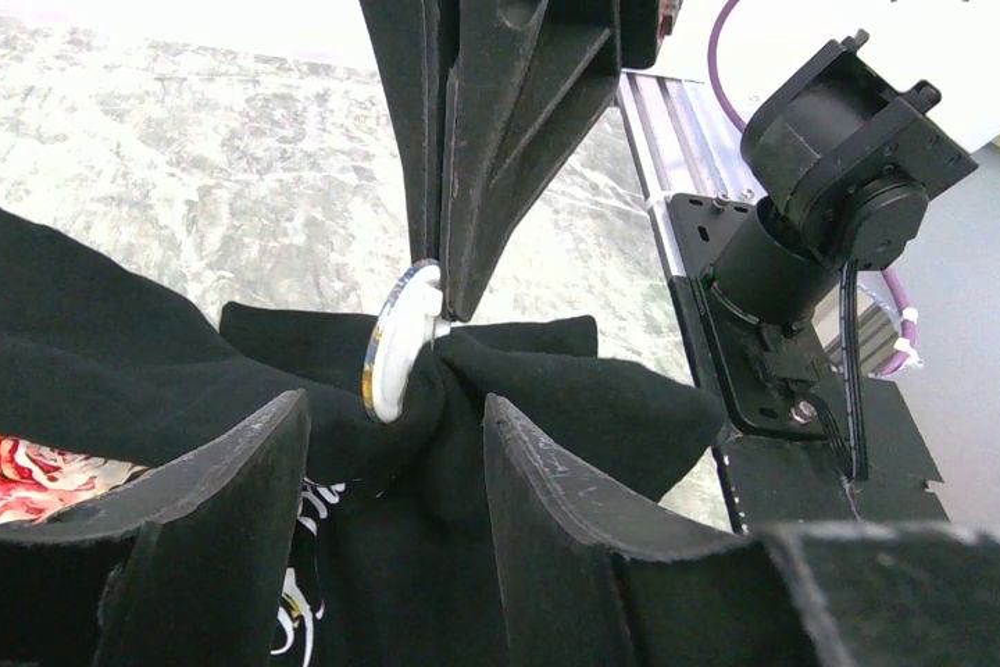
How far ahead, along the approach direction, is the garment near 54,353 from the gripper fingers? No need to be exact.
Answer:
0.07 metres.
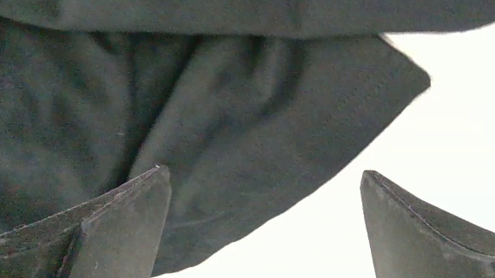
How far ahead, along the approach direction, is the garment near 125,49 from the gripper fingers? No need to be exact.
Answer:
0.05 metres.
